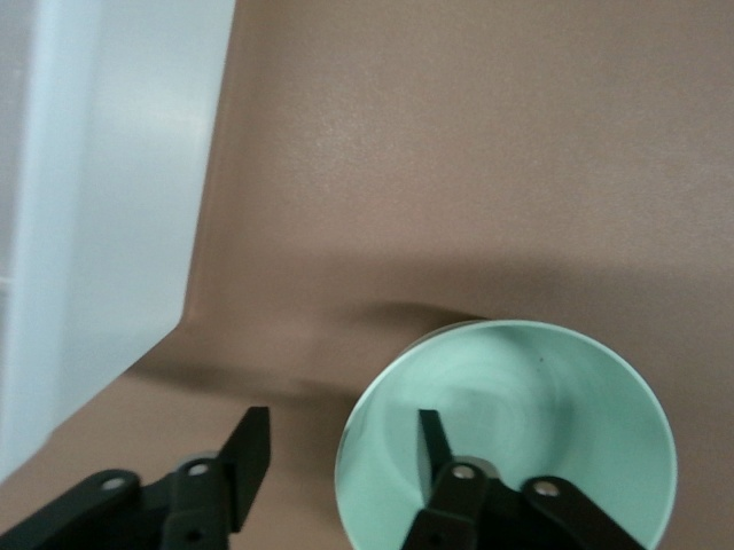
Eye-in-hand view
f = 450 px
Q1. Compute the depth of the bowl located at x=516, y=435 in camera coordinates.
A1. Along the camera's viewing axis, the bowl located at x=516, y=435 is 7.8 in out.

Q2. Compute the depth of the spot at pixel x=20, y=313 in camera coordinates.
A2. Along the camera's viewing axis, the spot at pixel x=20, y=313 is 3.7 in out.

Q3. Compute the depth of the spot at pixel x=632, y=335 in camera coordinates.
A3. Along the camera's viewing axis, the spot at pixel x=632, y=335 is 7.5 in out.

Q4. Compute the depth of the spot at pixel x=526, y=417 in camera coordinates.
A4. Along the camera's viewing axis, the spot at pixel x=526, y=417 is 7.7 in out.

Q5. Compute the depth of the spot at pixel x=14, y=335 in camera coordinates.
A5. Along the camera's viewing axis, the spot at pixel x=14, y=335 is 3.7 in out.

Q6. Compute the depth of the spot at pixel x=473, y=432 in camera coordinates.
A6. Along the camera's viewing axis, the spot at pixel x=473, y=432 is 7.8 in out.

